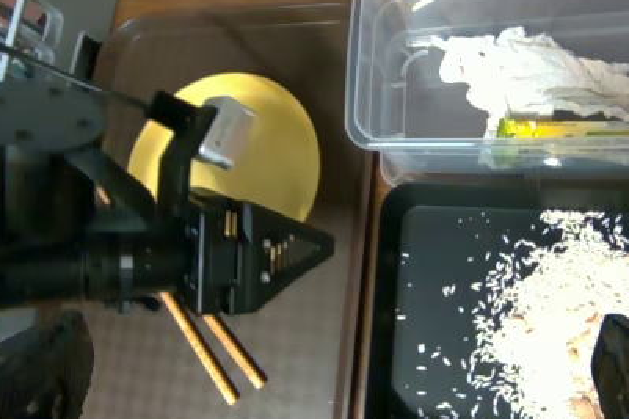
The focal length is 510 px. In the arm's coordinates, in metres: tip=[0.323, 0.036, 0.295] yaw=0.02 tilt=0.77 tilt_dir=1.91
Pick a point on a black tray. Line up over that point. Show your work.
Black tray: pixel (425, 242)
Going straight down, the gripper lands at: (456, 335)
Gap right in the image ≈ -0.020 m
Gap up in the image ≈ 0.068 m
Image right, in the arm's axes = (cos(yaw), sin(yaw)) = (cos(0.02), sin(0.02)) = (1.000, 0.020)
Image up, in the arm's axes = (-sin(yaw), cos(yaw)) = (-0.020, 1.000)
Move = gap right × image right + gap up × image up = -0.020 × (1.000, 0.020) + 0.068 × (-0.020, 1.000) = (-0.021, 0.068) m
Goal = tip + move = (0.323, 0.036) + (-0.021, 0.068) = (0.302, 0.104) m
Length of the move = √((-0.021)² + 0.068²) = 0.071 m
Lined up already (within 0.02 m)? 0.071 ≥ 0.02, so no
